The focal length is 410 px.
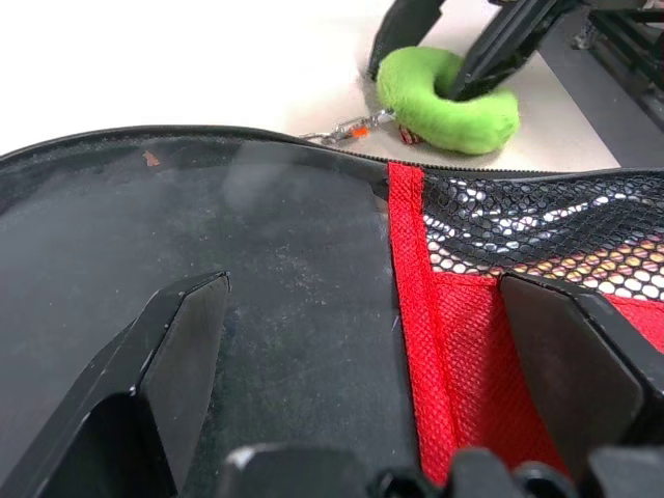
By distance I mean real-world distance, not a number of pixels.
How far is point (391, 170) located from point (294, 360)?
0.070 m

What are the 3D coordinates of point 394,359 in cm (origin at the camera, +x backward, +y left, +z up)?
(-9.9, -1.6, -2.6)

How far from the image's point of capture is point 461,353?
9.9cm

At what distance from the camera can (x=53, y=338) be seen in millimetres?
102

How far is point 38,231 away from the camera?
0.423 feet

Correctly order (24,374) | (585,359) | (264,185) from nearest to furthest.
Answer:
(585,359) < (24,374) < (264,185)

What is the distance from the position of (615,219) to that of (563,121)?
0.088m

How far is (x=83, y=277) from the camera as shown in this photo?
4.47 inches

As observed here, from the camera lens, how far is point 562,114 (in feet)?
0.622

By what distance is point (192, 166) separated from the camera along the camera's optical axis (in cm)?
13.9

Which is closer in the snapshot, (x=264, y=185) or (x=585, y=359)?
(x=585, y=359)

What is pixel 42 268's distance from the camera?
11.8 centimetres

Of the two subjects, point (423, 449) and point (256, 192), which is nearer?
point (423, 449)

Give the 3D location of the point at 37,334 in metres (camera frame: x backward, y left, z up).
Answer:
(-0.104, 0.075, -0.021)

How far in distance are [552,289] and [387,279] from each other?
0.139 feet

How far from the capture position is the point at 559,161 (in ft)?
0.548

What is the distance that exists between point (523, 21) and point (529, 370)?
0.130 meters

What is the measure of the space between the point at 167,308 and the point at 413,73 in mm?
145

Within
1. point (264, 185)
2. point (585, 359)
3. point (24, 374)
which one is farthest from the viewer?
point (264, 185)

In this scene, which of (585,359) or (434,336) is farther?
(434,336)

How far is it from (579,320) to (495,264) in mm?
44

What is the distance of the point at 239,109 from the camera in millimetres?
194

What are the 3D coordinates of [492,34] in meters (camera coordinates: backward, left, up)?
(-0.151, -0.061, 0.083)
